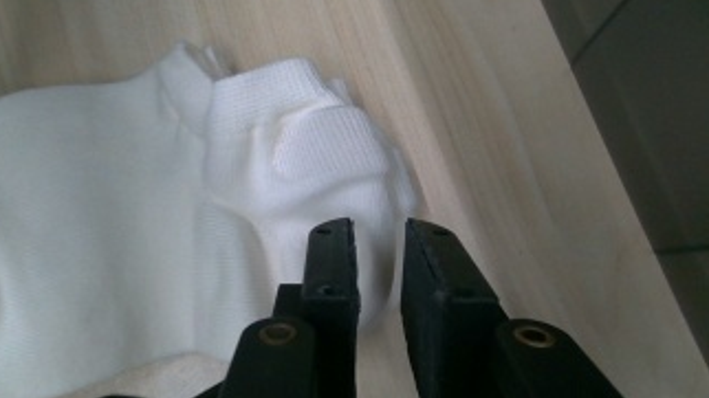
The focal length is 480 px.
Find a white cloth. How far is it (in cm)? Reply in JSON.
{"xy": [91, 216], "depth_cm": 14.4}
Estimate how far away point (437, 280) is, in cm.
7.3
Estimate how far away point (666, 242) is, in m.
0.126
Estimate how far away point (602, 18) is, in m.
0.118
